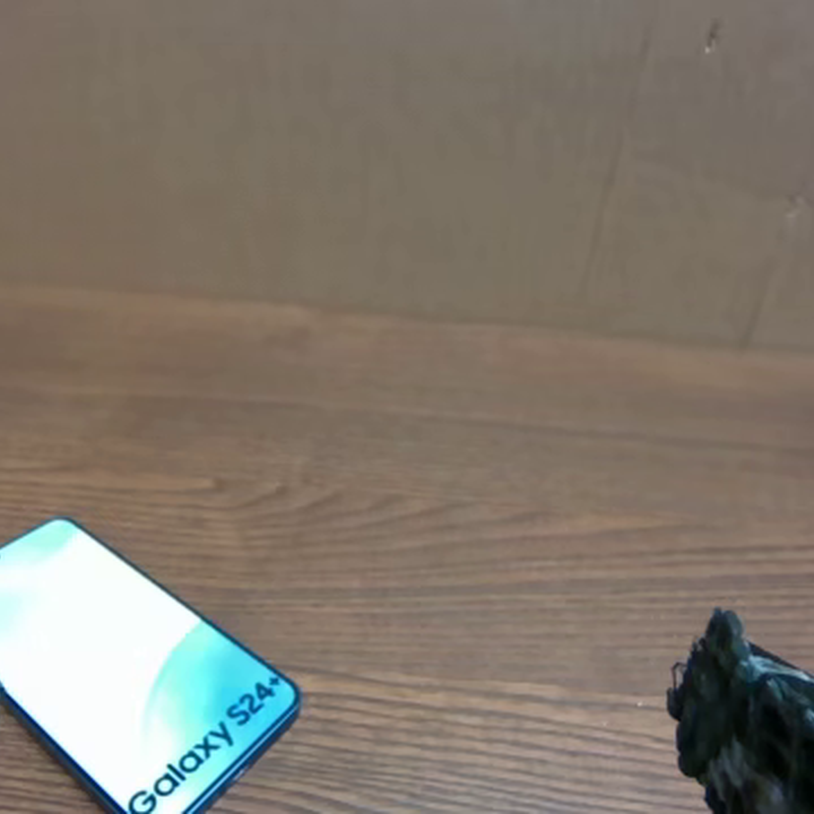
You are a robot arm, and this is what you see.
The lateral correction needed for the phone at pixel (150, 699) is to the left.
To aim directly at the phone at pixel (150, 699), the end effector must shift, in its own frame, down.
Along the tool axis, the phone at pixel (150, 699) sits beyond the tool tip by 12.4cm.
